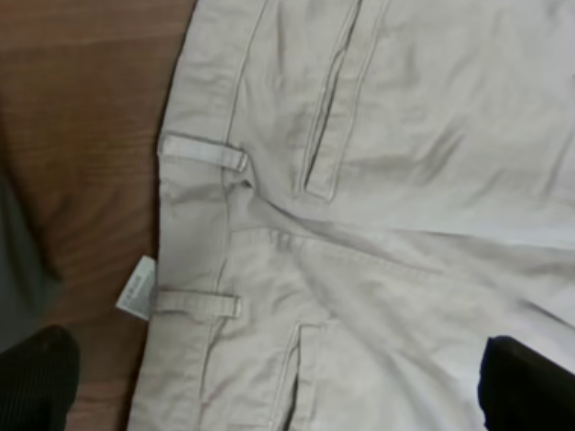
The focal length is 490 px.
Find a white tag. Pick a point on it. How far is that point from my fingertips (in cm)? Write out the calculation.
Where the fingertips would meet: at (278, 353), depth ~ 9.5 cm
White tag: at (134, 301), depth ~ 31.7 cm
Ahead = object depth - fingertip depth = 31.7 - 9.5 = 22.2 cm
Right of the fingertips ~ -9.5 cm
Down from the fingertips ~ 4.5 cm
Distance = sqrt(ahead**2 + right**2 + down**2) = sqrt(22.2**2 + (-9.5)**2 + 4.5**2) = 24.6 cm
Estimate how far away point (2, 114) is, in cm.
29.5
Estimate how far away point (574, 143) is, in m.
0.36
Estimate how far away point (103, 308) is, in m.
0.31
